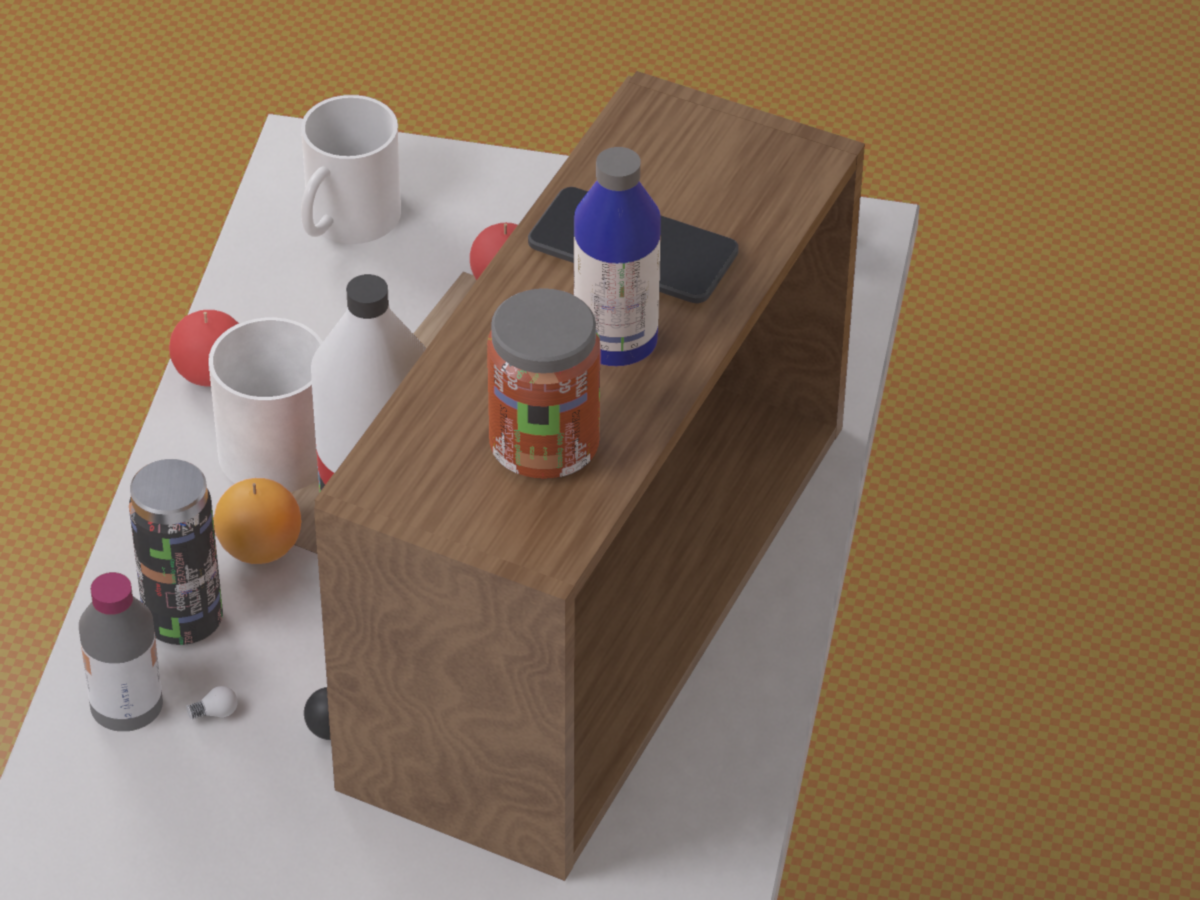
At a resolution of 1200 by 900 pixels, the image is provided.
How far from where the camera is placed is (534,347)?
241.6 centimetres

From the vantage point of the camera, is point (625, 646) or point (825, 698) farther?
point (825, 698)

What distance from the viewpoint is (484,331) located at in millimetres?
2594

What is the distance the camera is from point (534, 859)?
8.649ft

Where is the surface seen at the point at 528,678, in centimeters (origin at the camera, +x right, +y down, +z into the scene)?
(-4.9, 15.5, 249.4)

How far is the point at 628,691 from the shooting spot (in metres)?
2.743

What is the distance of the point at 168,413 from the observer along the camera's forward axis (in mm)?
2962

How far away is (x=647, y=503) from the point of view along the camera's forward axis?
9.437 feet

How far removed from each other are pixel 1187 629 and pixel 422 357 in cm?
128.4

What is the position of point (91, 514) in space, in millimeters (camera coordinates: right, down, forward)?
(-516, 65, 3717)

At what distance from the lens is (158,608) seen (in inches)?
108.58

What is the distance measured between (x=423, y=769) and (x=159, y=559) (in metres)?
0.265

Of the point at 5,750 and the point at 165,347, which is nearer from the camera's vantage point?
the point at 5,750

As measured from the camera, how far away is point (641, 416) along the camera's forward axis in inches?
99.86

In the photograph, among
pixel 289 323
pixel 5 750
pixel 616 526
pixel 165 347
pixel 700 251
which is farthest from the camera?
pixel 165 347

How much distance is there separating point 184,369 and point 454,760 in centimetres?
51.1

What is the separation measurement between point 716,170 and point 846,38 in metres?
1.569
